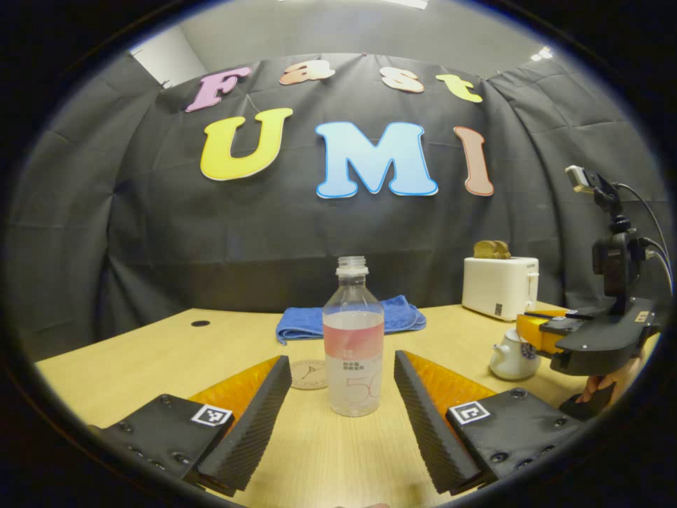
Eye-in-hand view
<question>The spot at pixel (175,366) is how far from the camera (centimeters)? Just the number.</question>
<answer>27.6</answer>
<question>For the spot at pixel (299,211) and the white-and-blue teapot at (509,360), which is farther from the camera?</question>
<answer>spot at pixel (299,211)</answer>
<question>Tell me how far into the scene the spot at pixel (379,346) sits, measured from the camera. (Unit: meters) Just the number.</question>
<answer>0.198</answer>
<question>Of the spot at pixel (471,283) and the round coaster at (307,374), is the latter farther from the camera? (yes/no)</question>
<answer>No</answer>
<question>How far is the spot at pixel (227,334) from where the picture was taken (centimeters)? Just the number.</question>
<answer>46.9</answer>
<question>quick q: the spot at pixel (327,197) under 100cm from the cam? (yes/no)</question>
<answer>Yes</answer>
